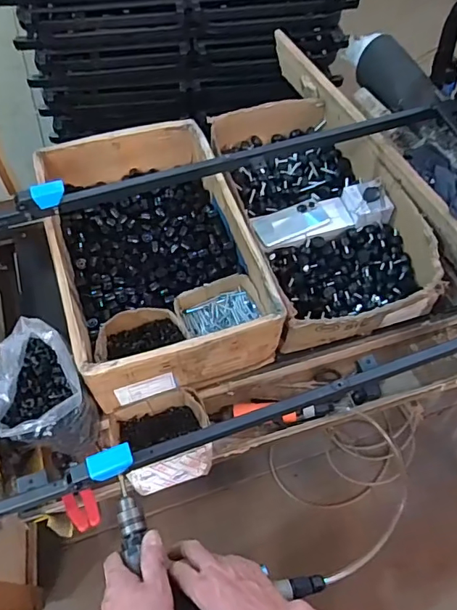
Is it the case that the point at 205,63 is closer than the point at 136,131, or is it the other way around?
the point at 136,131

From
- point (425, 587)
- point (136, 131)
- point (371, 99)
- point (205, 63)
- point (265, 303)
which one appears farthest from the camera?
point (205, 63)

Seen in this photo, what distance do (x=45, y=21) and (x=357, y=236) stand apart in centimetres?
117.7

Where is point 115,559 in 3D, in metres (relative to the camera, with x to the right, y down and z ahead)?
(-0.136, 0.306, 0.586)

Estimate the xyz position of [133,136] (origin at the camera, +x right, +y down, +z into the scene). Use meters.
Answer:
(-0.204, -0.361, 1.049)

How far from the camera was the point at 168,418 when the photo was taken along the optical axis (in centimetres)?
88.8

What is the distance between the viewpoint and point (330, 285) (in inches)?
39.45

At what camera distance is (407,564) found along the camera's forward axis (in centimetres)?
145.5

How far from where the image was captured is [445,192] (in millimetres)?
964

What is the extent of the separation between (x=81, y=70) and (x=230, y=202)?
99.8cm

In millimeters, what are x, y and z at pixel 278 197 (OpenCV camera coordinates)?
(117, -249, 1136)

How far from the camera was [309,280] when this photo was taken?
1010 mm

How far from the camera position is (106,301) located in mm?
965

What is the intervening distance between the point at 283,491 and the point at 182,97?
135.8 centimetres

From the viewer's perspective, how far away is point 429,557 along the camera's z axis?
1.422 metres

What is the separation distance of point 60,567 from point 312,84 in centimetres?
141.6

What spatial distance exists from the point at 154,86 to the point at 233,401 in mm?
1216

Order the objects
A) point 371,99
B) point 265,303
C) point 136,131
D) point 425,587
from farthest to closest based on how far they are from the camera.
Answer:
point 425,587 → point 371,99 → point 136,131 → point 265,303

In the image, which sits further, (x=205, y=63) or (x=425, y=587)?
(x=205, y=63)

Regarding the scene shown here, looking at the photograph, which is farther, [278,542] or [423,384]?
[278,542]

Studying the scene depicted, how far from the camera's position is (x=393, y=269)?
1022 mm

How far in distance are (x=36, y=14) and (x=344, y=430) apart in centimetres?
157.7

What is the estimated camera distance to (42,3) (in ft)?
4.796
